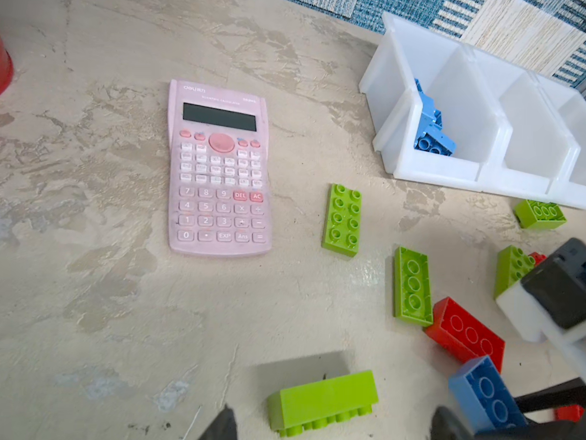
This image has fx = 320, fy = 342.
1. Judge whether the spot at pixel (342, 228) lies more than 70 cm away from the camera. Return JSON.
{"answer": false}
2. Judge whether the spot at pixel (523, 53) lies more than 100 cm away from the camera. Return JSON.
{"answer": false}
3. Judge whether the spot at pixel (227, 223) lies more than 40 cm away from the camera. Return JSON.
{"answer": false}
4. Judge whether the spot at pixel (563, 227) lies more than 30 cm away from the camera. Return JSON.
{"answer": true}
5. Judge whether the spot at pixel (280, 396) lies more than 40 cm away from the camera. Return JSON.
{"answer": false}
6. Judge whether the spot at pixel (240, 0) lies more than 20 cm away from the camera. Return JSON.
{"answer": true}
